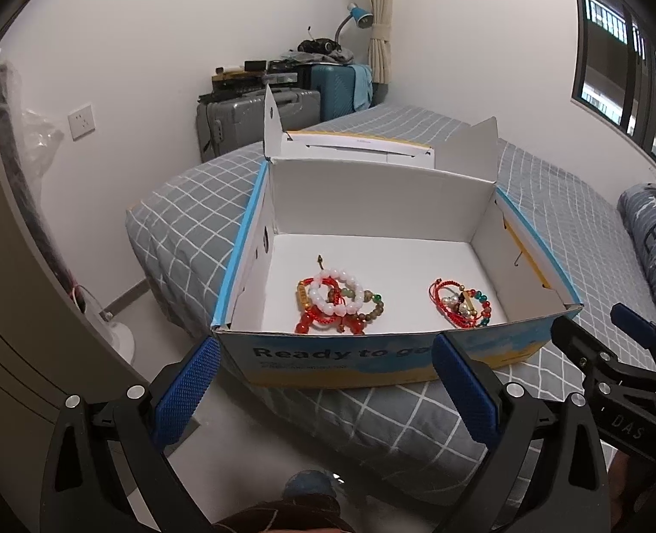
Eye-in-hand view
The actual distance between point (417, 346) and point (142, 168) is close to 99.6 cm.
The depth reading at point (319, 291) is 30.8 cm.
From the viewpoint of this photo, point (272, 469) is 57.1 cm away.
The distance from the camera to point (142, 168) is 72.0 cm.
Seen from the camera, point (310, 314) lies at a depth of 27.4 cm.
